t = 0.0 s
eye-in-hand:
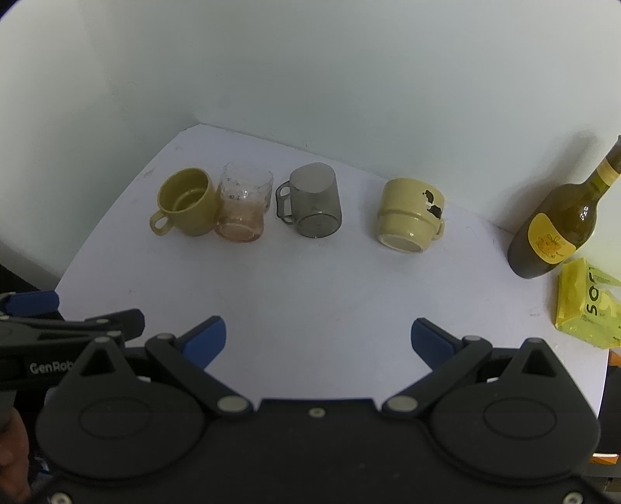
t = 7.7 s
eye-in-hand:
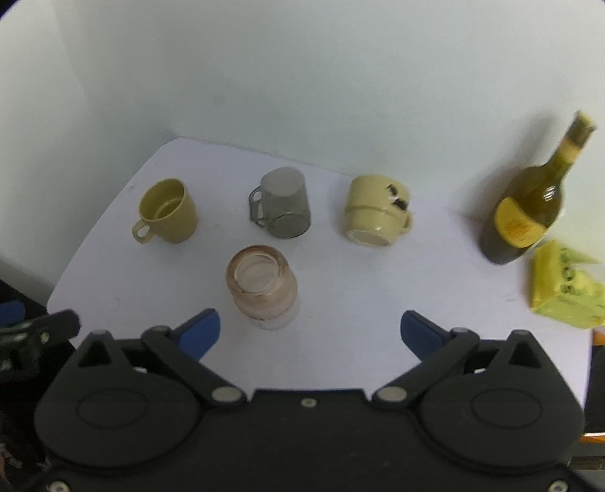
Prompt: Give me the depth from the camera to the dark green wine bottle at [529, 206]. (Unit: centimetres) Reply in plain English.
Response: The distance between the lens and the dark green wine bottle at [529, 206] is 27.1 cm.

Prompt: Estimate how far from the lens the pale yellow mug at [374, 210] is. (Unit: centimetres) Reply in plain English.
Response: The image puts the pale yellow mug at [374, 210] at a depth of 34.9 cm.

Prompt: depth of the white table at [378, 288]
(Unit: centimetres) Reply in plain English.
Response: The white table at [378, 288] lies at roughly 37.7 cm from the camera.

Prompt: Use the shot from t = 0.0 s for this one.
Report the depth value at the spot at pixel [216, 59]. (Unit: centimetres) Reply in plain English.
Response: Seen from the camera, the spot at pixel [216, 59] lies at a depth of 36.3 cm.

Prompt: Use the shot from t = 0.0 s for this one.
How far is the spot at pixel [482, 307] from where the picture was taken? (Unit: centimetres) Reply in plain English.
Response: The range from the camera to the spot at pixel [482, 307] is 35.9 cm.

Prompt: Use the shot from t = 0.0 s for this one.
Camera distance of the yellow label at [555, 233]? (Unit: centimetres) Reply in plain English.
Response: The distance from the camera to the yellow label at [555, 233] is 26.9 cm.

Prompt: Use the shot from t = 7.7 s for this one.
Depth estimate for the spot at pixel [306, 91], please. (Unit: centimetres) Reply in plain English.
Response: The depth of the spot at pixel [306, 91] is 34.2 cm.

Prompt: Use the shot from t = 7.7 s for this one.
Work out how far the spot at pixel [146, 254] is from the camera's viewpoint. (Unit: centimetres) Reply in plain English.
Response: The distance between the lens and the spot at pixel [146, 254] is 40.5 cm.

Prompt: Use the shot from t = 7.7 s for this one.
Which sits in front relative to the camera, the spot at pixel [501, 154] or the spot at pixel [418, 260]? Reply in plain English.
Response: Of the two, the spot at pixel [501, 154] and the spot at pixel [418, 260], the one nearest the camera is the spot at pixel [501, 154].

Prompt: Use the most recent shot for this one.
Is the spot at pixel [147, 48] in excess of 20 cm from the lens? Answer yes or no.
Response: yes

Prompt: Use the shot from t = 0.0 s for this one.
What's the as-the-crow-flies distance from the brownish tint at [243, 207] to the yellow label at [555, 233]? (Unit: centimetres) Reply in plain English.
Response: The estimated distance from the yellow label at [555, 233] to the brownish tint at [243, 207] is 42.4 cm.

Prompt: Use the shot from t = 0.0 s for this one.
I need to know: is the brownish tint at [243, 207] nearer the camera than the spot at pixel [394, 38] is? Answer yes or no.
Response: no

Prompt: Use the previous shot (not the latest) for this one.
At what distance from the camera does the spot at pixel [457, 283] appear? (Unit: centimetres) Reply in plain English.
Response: The spot at pixel [457, 283] appears at a camera distance of 37.7 cm.

